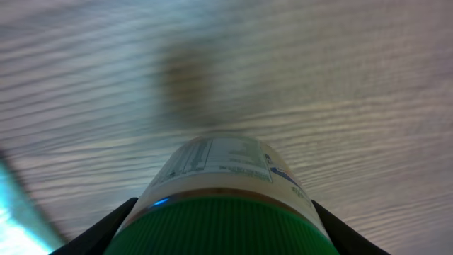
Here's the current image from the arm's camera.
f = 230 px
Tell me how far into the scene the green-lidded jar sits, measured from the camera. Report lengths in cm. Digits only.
6.2
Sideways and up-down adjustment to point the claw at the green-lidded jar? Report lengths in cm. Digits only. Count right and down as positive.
(0.0, -2.6)
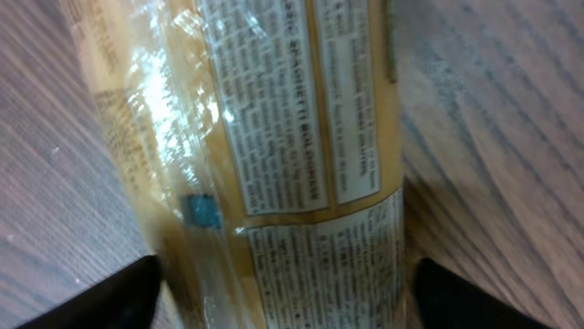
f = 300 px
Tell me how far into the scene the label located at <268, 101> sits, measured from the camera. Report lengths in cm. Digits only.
5.3
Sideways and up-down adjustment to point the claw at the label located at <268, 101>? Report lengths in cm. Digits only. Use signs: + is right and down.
(-0.3, -5.9)
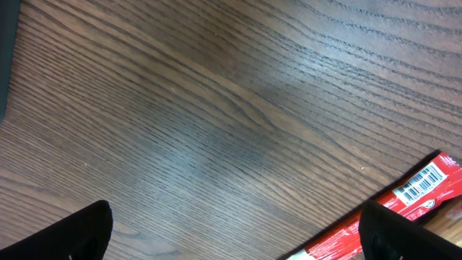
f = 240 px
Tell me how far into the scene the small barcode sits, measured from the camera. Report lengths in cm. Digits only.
16.5
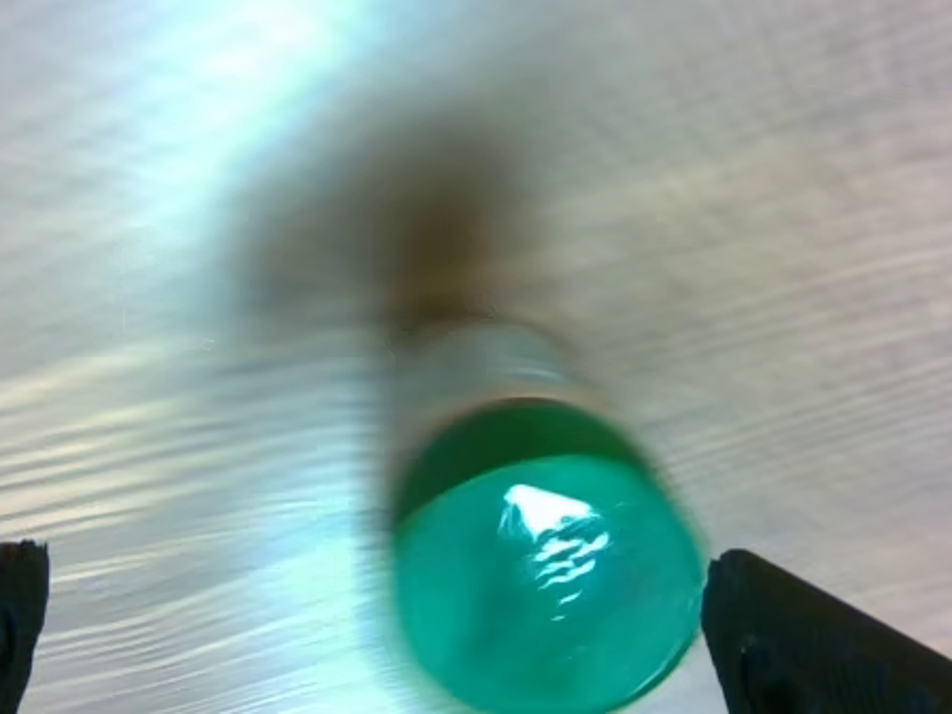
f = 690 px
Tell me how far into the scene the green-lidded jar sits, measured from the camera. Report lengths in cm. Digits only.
12.7
